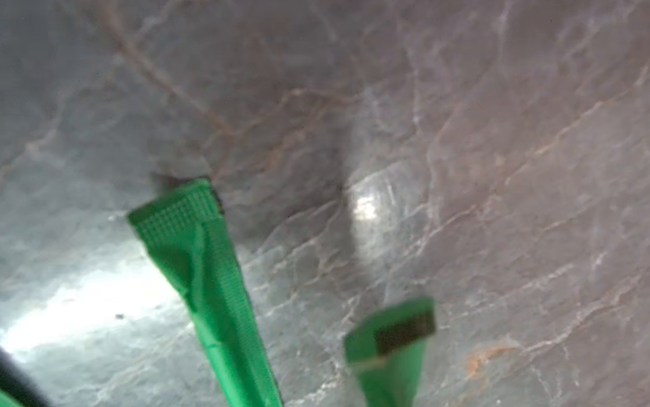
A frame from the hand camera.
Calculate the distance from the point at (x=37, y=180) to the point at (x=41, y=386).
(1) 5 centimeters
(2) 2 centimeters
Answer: 1
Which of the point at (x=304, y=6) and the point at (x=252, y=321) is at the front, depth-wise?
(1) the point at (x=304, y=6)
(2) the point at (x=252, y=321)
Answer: 1
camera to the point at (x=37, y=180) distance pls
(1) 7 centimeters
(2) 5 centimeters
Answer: 1
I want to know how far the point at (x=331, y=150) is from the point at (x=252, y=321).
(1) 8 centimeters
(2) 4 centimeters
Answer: 2
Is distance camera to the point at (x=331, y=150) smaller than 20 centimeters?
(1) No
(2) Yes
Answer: 2
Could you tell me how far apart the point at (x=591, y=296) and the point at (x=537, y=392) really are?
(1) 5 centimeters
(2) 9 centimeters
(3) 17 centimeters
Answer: 1
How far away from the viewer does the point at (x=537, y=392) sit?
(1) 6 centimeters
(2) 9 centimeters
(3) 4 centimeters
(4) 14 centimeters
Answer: 4
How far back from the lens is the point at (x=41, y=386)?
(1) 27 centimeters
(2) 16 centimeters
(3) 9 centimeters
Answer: 3
